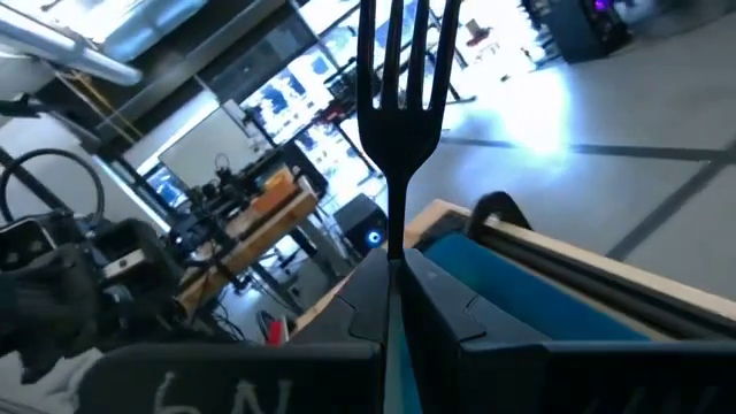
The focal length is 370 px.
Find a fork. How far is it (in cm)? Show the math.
Location: (399, 130)
Edges: (359, 125), (440, 132)
Size in pixels = sqrt((440 - 359)^2 + (132 - 125)^2) = 81 px
True size ≈ 2.2 cm
Distance = focal length * true size / size in pixels = 370 * 2.2 / 81 = 10.0 cm
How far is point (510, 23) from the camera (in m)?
3.583
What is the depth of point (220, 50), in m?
3.673
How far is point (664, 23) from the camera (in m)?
2.498
